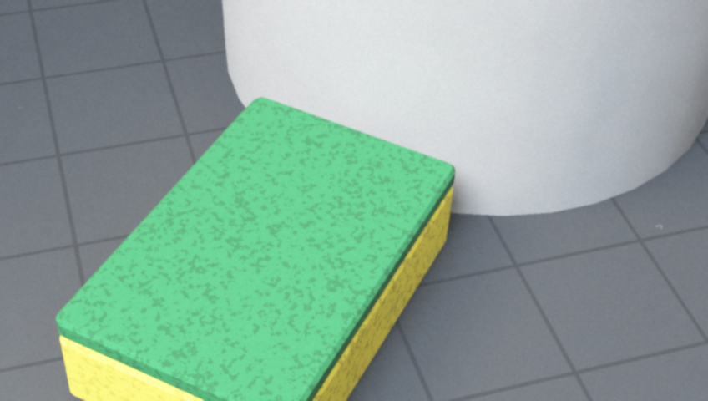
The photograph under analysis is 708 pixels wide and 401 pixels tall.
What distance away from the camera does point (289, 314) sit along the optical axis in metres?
0.271

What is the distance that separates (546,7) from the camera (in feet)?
0.943

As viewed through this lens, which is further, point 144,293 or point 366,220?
point 366,220

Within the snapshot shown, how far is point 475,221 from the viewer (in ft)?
1.107

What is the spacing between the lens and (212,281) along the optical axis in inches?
10.92

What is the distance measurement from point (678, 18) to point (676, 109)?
39 mm

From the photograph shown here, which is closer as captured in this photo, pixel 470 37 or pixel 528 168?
pixel 470 37

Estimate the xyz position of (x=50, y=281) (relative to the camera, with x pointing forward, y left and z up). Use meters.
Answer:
(0.313, 0.081, -0.022)

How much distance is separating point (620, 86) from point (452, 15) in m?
0.054

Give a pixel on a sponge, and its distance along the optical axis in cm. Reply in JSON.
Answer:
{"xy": [262, 268], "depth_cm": 28.1}

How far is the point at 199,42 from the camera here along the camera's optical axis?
15.52 inches

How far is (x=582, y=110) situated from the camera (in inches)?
12.39

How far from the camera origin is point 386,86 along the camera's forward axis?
314mm

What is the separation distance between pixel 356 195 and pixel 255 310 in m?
0.047

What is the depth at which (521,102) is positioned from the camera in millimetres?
309

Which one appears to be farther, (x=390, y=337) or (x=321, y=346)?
(x=390, y=337)

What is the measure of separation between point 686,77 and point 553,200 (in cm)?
5.1

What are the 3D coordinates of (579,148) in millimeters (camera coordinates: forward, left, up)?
(325, -63, 15)
